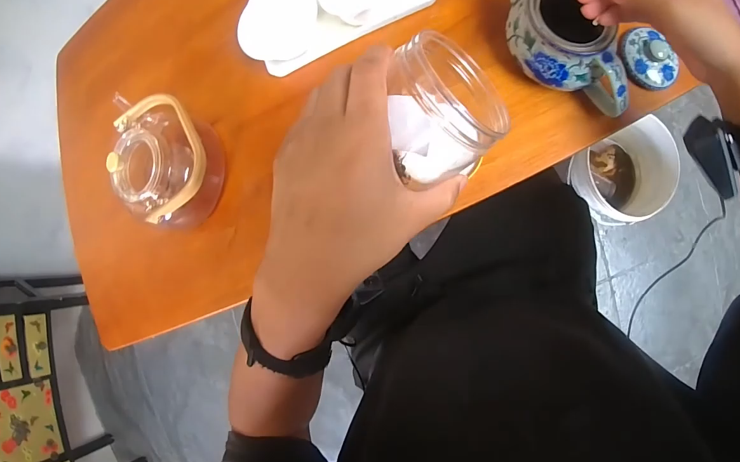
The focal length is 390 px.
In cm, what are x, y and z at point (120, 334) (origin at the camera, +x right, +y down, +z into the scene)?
(-37.6, 17.1, 49.4)

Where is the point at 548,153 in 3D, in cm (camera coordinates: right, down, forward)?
(17.6, -7.2, 35.0)

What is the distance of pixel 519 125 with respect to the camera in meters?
0.353

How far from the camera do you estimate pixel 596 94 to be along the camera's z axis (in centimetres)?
31.2

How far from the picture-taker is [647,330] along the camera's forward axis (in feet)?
3.100

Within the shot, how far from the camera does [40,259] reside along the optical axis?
1.112 m

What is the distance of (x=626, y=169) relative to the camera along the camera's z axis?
0.936 metres

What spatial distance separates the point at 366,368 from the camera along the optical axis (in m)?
0.599

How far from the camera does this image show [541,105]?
1.138 ft

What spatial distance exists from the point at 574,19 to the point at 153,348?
5.481 feet

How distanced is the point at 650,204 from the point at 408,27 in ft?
2.915

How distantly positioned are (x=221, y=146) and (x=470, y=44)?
298 millimetres

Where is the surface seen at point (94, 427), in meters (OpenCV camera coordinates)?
(-1.429, 1.100, 1.483)

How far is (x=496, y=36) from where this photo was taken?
0.354m

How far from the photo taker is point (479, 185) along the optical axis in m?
0.366
